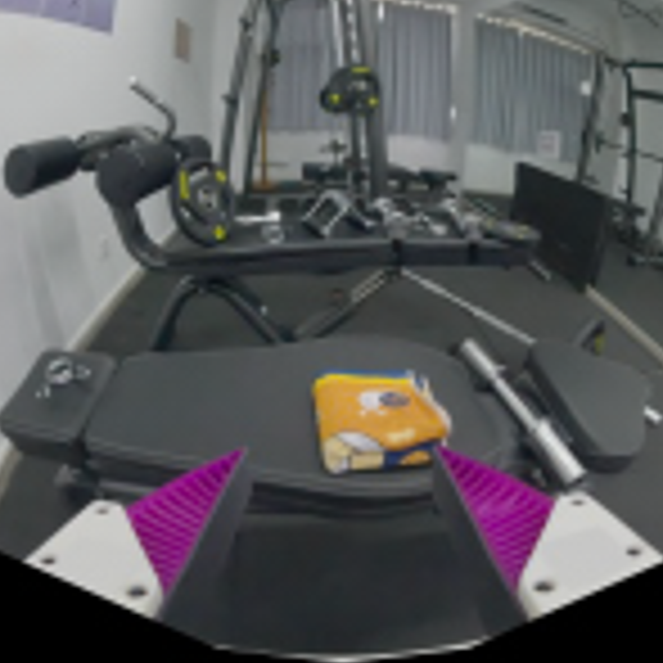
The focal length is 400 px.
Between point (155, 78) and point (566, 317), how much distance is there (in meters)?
2.98

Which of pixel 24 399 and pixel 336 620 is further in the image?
pixel 336 620

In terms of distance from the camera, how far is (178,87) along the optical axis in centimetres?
247.6

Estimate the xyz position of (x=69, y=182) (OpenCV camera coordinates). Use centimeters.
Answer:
(-115.4, -62.5, 135.1)

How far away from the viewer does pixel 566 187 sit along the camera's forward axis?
2359mm

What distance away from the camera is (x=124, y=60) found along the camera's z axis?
4.964ft

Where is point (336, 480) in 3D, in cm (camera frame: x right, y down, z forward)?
(0.5, 20.1, 50.6)

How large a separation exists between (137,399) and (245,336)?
3.854ft

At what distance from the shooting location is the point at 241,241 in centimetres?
108.5

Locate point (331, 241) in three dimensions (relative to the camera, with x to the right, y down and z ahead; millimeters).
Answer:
(-1, -253, 1092)

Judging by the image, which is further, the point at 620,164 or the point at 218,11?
the point at 620,164

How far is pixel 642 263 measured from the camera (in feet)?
9.66

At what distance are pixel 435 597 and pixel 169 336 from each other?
1.18 metres

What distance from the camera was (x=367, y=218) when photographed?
1.19 meters

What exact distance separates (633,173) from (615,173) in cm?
62.3

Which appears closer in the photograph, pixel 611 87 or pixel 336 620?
pixel 336 620

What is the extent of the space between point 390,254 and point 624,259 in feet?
10.84

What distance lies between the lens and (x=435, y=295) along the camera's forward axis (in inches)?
84.52

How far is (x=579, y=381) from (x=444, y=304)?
1414mm

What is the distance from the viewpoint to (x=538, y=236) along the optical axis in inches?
44.29

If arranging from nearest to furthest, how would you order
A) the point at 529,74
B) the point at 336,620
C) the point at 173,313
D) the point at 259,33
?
the point at 336,620 < the point at 173,313 < the point at 259,33 < the point at 529,74

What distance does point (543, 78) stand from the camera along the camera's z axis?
12.953 ft

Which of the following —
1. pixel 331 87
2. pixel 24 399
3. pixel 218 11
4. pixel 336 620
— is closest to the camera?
pixel 24 399
